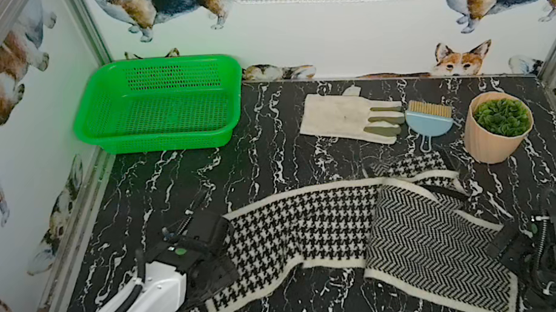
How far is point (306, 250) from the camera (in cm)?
92.6
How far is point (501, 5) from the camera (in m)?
1.117
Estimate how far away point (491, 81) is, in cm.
124.7
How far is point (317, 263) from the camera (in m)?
0.910
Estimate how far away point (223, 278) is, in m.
0.802
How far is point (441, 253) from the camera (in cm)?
91.3
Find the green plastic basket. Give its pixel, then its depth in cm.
(125, 104), 118.5 cm
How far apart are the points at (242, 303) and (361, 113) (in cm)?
54.2
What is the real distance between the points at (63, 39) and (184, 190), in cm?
46.3
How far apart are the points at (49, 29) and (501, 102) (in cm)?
100.6
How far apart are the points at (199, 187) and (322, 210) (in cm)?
28.9
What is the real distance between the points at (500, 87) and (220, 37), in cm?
76.3
